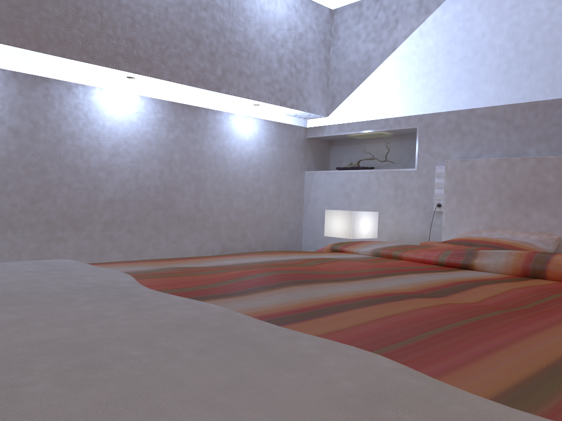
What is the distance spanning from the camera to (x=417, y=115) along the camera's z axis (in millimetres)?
3222

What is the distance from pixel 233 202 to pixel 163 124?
74 cm

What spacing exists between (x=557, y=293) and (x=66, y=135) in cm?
245

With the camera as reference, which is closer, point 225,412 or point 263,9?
point 225,412

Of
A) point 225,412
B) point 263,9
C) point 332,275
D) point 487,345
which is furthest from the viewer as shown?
point 263,9

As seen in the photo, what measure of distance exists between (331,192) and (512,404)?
10.7 ft

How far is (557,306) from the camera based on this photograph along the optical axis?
106cm

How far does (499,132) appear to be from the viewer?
283cm

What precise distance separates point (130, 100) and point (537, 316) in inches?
101

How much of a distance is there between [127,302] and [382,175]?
2766 millimetres

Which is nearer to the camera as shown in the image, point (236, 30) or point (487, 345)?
point (487, 345)

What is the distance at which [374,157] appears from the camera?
369 cm

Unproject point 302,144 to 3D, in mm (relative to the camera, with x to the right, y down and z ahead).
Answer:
(175, -534, 3933)

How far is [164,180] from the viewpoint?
10.2 feet

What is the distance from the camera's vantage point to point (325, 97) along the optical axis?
12.3 feet

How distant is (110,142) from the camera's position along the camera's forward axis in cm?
284

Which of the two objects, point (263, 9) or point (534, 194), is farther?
point (263, 9)

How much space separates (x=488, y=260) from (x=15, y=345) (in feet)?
5.10

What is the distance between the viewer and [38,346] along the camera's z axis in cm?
61

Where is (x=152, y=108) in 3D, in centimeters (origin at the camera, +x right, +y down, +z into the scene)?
(-79, -63, 302)

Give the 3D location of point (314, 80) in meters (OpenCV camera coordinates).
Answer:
(0.25, -0.98, 3.68)

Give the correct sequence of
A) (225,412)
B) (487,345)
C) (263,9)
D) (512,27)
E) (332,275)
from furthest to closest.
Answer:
(263,9), (512,27), (332,275), (487,345), (225,412)

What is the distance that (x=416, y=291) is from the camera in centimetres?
123
